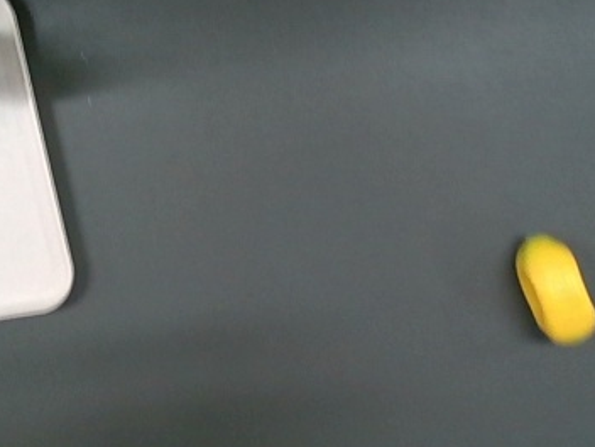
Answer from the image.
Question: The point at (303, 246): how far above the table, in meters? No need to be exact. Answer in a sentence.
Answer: Relative to the table, the height of the point at (303, 246) is 0.00 m.

